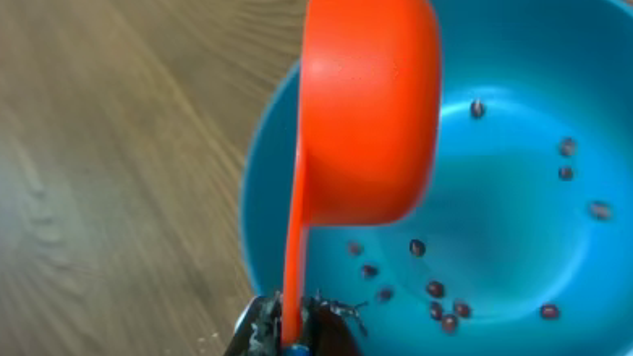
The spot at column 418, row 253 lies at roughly 24.5 centimeters from the camera.
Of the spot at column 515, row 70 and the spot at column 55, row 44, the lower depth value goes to the spot at column 515, row 70.
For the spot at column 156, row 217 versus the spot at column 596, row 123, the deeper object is the spot at column 156, row 217.
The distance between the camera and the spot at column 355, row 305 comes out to 23.5 centimeters.
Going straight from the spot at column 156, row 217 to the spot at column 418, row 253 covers 22.4 centimeters.
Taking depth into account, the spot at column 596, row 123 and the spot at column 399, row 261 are 10.4 centimeters apart.
